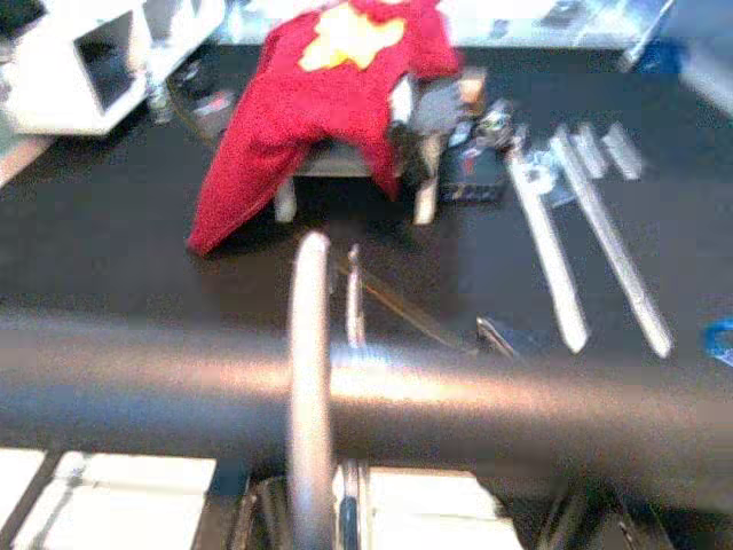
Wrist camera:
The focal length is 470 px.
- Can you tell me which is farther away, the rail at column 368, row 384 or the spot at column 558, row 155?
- The spot at column 558, row 155, it's more distant.
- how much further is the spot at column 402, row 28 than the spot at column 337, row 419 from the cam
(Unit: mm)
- 1156 mm.
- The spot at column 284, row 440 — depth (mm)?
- Approximately 73 mm.
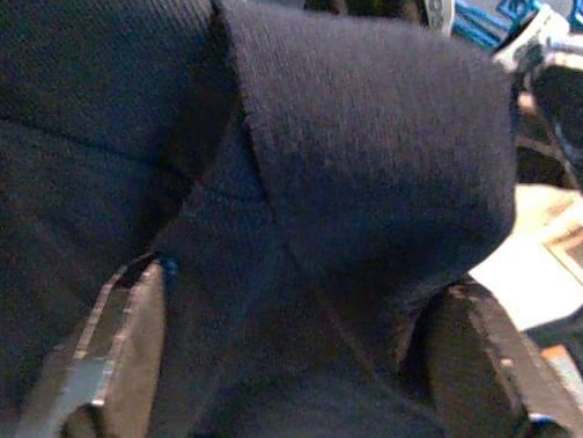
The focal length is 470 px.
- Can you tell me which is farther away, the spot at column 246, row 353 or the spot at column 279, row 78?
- The spot at column 246, row 353, it's more distant.
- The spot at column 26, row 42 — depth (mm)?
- Approximately 84 mm.
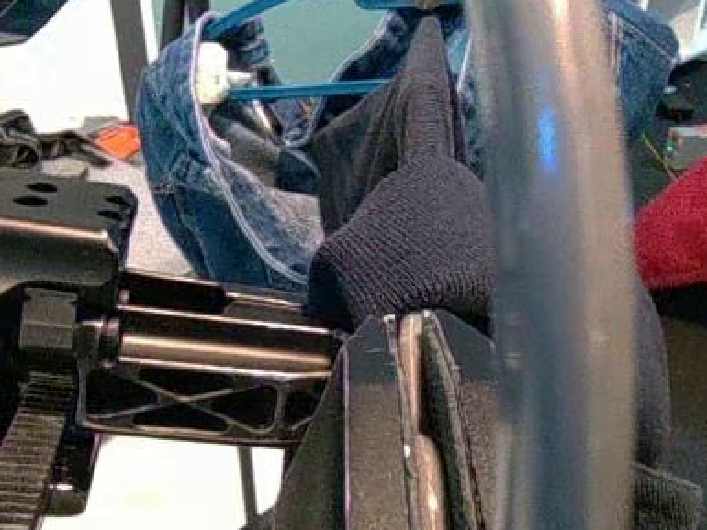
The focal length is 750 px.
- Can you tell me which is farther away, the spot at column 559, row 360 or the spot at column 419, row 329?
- The spot at column 419, row 329, it's more distant.
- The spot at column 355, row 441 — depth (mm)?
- Approximately 73 mm.
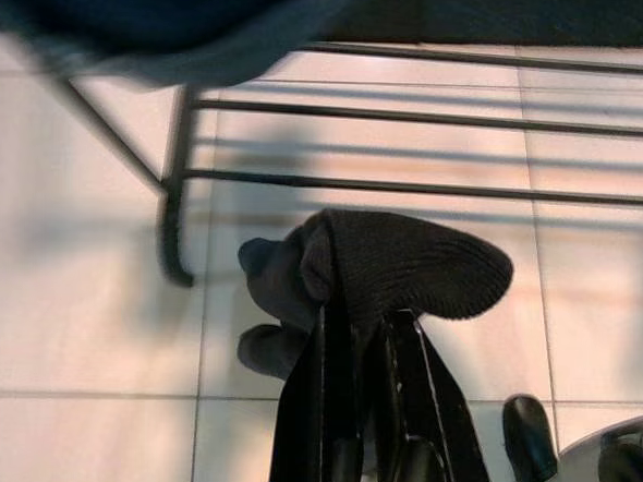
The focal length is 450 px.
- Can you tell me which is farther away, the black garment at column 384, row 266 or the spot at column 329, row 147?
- The spot at column 329, row 147, it's more distant.
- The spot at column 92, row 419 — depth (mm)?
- Approximately 700 mm.
